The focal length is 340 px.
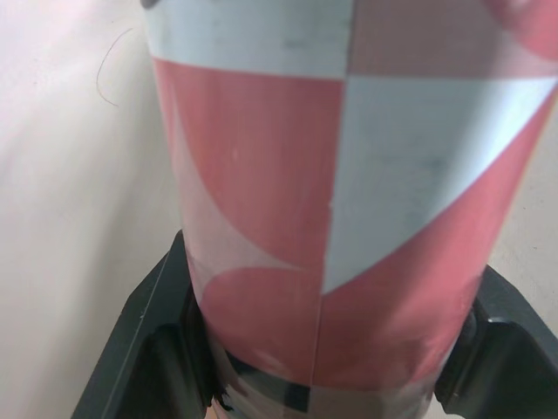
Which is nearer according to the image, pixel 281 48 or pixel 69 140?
pixel 281 48

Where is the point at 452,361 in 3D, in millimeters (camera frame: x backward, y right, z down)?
(-64, 33, 29)

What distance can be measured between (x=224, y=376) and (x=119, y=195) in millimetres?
120

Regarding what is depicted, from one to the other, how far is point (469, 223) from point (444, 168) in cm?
1.2

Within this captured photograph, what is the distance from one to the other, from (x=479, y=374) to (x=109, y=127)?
0.189 meters

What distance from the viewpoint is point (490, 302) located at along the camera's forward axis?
62 millimetres

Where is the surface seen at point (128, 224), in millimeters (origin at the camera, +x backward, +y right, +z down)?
(-151, -66, 7)

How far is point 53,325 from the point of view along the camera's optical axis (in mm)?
134

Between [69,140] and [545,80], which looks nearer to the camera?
[545,80]

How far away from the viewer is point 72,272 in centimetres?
14.4

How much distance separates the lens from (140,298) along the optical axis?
0.064 meters

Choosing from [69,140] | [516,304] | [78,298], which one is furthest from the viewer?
[69,140]

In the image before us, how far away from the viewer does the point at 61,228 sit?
0.511ft

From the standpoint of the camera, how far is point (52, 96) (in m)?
0.198

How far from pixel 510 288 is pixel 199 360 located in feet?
0.201

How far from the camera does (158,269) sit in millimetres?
71

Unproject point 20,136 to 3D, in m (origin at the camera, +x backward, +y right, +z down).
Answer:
(-0.188, -0.143, -0.039)

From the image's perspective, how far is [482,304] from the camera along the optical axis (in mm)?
62

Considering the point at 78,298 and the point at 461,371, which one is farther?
the point at 78,298

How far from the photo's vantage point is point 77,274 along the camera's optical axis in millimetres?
144

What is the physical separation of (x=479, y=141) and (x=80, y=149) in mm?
186

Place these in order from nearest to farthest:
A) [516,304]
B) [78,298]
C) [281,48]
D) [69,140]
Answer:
1. [281,48]
2. [516,304]
3. [78,298]
4. [69,140]
